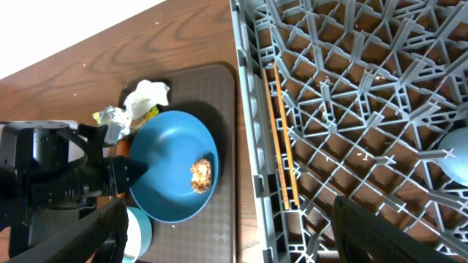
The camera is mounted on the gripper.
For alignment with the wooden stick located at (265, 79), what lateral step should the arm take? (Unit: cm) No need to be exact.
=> Around 6 cm to the right.
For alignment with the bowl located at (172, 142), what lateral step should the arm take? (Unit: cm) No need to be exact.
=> Around 12 cm to the left.
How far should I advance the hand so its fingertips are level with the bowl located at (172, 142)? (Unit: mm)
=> Around 367 mm to go.
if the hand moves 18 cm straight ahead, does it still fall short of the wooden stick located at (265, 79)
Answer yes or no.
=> Yes.
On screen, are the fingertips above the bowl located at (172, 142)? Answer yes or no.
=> No.
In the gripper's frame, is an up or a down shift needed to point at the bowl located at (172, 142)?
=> You'd move down.
